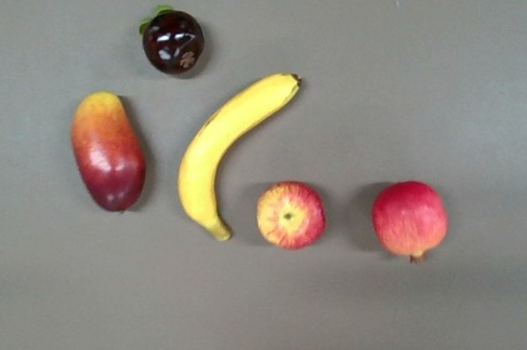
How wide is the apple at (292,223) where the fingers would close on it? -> around 6.7 cm
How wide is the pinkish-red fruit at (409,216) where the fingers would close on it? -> around 7.9 cm
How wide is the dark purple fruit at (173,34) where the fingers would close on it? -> around 5.7 cm
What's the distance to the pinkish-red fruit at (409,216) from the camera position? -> around 48.0 cm
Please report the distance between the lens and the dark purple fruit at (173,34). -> around 46.4 cm
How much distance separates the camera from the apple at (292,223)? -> around 48.6 cm
